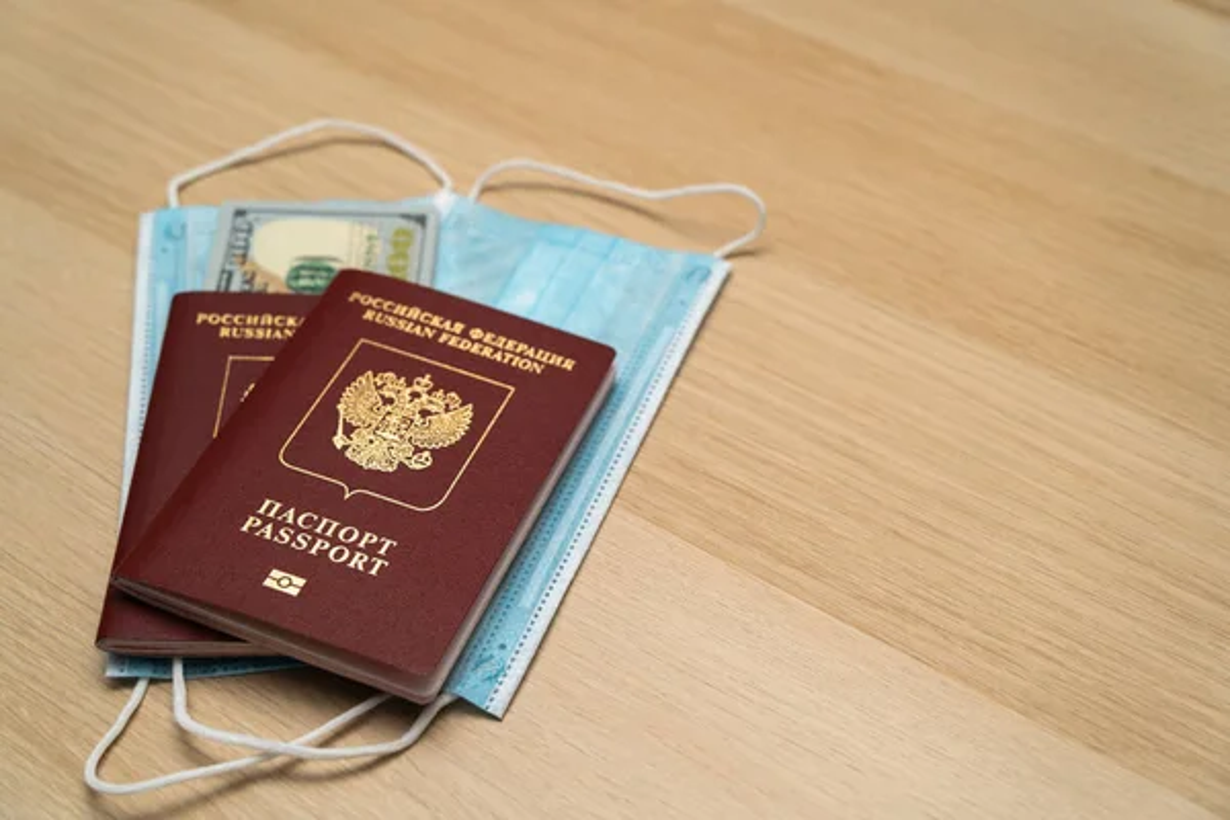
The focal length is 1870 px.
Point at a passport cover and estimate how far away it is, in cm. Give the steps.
Position in the image: (374, 480)
Edges: (210, 624), (554, 329)
Apparent size = √((554 - 210)² + (624 - 329)²) = 453 px
Physical size ≈ 11.2 cm
Depth = focal length · physical size / apparent size = 1870 · 11.2 / 453 = 46.2 cm
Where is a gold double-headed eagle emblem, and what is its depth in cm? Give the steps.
Position in the image: (398, 421)
Edges: (339, 425), (472, 417)
Apparent size = √((472 - 339)² + (425 - 417)²) = 133 px
Physical size ≈ 3.4 cm
Depth = focal length · physical size / apparent size = 1870 · 3.4 / 133 = 47.8 cm
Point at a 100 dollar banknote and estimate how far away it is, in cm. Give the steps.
Position in the image: (320, 244)
Edges: (214, 251), (435, 236)
Apparent size = √((435 - 214)² + (251 - 236)²) = 222 px
Physical size ≈ 6.3 cm
Depth = focal length · physical size / apparent size = 1870 · 6.3 / 222 = 53.1 cm
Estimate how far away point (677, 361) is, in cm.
50.7
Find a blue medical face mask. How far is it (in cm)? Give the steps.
Position in the image: (585, 493)
Edges: (148, 788), (702, 185)
Apparent size = √((702 - 148)² + (788 - 185)²) = 819 px
Physical size ≈ 22.7 cm
Depth = focal length · physical size / apparent size = 1870 · 22.7 / 819 = 51.8 cm
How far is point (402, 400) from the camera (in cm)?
47.7
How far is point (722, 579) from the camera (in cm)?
46.1
